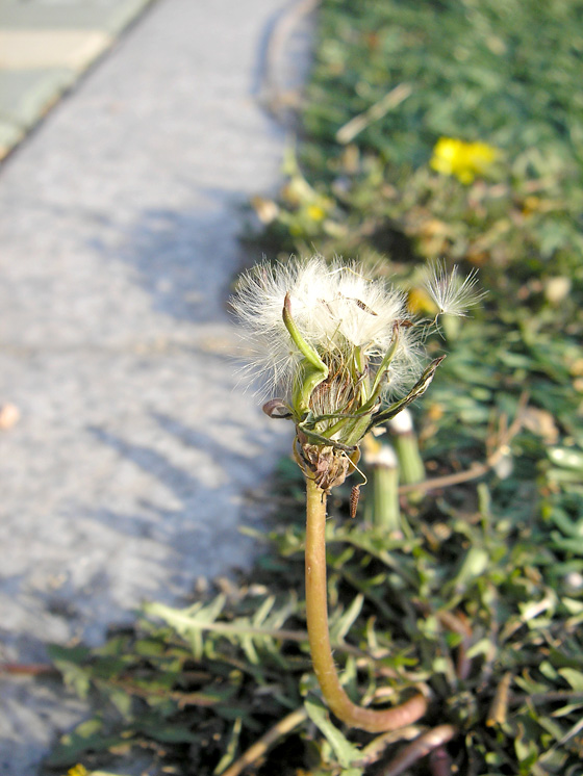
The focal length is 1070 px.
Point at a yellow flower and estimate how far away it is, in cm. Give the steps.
Location: (462, 158)
Opposite edges: (431, 157), (495, 159)
Apparent size = sqrt((495 - 431)^2 + (159 - 157)^2) = 64 px
Physical size: about 3.3 cm
Depth = focal length * physical size / apparent size = 1070 * 3.3 / 64 = 55.2 cm
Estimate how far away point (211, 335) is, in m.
0.50
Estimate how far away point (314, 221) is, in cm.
53.3
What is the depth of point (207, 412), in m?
0.46
